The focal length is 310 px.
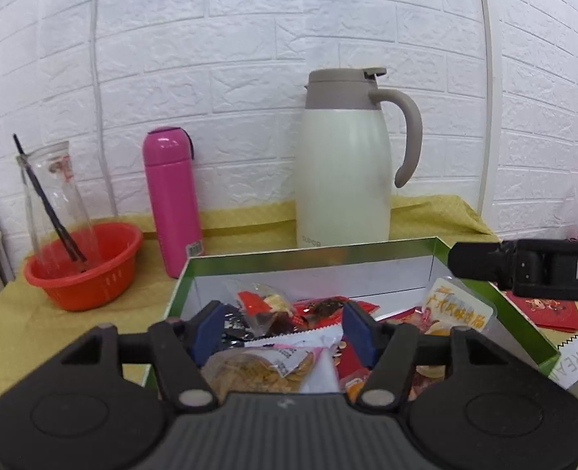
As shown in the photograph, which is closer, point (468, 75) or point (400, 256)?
point (400, 256)

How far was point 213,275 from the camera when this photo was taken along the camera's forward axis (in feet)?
1.05

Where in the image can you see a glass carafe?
(54, 201)

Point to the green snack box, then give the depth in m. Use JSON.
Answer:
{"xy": [525, 330], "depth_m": 0.186}

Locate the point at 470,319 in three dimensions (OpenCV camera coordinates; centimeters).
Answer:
(14.1, 6.6, 20.6)

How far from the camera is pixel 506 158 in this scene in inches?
20.02

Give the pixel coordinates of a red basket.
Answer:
(85, 265)

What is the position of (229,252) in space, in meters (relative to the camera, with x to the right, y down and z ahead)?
(-0.089, 0.026, 0.460)

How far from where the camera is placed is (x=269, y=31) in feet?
1.25

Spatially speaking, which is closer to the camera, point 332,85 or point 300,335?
point 300,335

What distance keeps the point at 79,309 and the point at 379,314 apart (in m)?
0.36

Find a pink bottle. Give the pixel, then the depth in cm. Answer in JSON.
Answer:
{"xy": [172, 201], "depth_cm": 37.4}

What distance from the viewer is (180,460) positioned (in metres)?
0.04

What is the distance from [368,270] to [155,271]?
296mm

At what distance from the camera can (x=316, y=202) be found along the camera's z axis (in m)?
0.38

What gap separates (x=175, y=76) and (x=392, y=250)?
37.7cm

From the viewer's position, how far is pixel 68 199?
322mm

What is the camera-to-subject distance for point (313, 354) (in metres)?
0.19

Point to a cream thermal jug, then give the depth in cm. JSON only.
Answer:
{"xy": [344, 163], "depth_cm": 35.4}

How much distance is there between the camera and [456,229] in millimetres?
497

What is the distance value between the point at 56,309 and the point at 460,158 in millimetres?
697

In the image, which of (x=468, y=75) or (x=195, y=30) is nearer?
(x=195, y=30)
